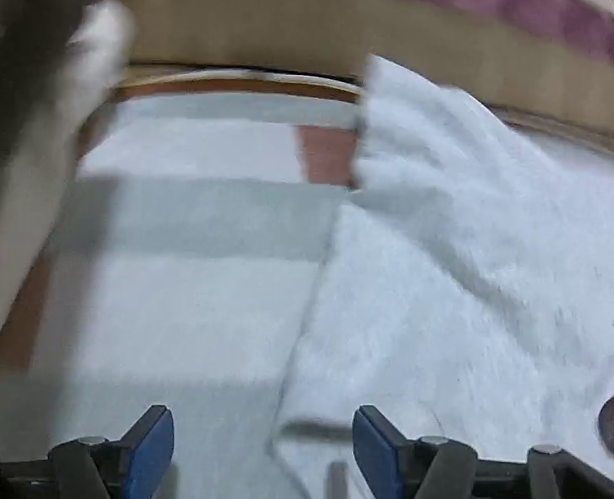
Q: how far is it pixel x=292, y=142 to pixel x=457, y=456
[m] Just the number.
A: 0.289
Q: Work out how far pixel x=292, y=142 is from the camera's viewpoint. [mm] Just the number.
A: 358
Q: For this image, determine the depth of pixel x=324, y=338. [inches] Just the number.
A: 9.5
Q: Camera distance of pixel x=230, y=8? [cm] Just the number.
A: 34.8
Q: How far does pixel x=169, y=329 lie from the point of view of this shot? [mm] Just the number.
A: 234
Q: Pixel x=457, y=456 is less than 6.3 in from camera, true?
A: yes
